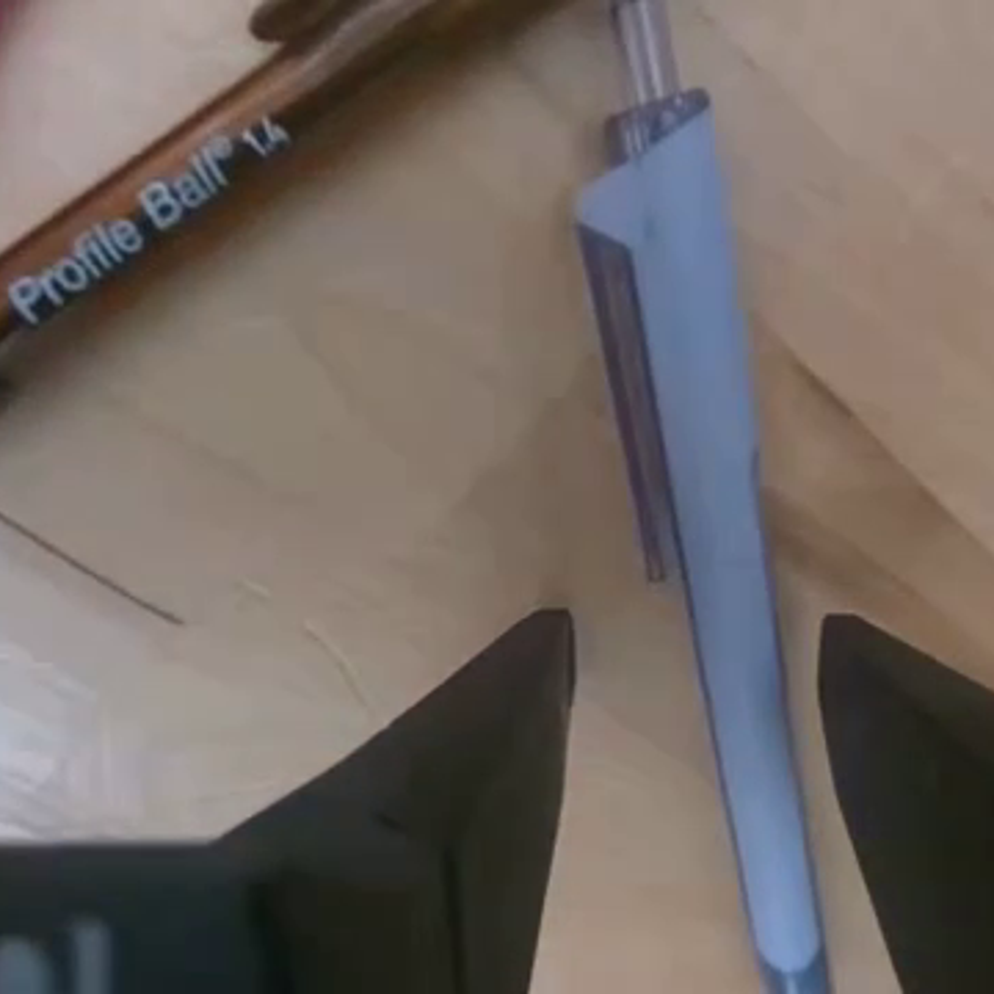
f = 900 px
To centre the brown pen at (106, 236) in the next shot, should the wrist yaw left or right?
left
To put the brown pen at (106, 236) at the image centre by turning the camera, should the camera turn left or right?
left
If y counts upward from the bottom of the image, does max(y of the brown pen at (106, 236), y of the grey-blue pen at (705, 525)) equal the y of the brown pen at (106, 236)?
yes
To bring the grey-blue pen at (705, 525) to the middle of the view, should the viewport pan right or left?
right
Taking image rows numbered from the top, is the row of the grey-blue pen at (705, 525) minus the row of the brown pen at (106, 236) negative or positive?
positive
